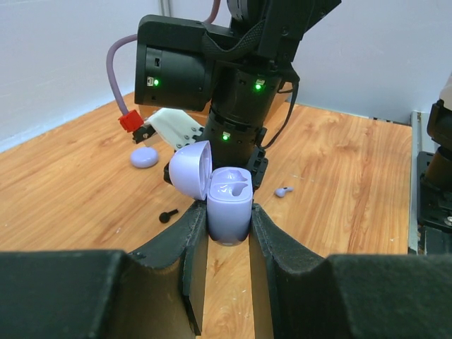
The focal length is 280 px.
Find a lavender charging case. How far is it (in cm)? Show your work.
Location: (227, 186)
Endpoints: (187, 145), (248, 230)
Span in the image = √((248 − 187)² + (230 − 145)²) = 105 px
Real span ≈ 4.8 cm
Depth = focal length × real span / span in the image = 280 × 4.8 / 105 = 12.8 cm
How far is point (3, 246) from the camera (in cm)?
35.6
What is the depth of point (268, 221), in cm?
11.0
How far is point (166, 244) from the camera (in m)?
0.085
